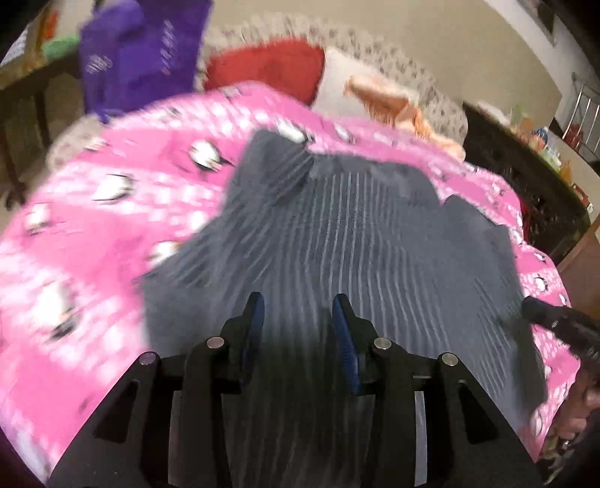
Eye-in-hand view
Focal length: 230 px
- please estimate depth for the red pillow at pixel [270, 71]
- 596 millimeters
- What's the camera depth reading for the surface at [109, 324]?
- 114 millimeters
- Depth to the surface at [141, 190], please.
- 183 millimeters
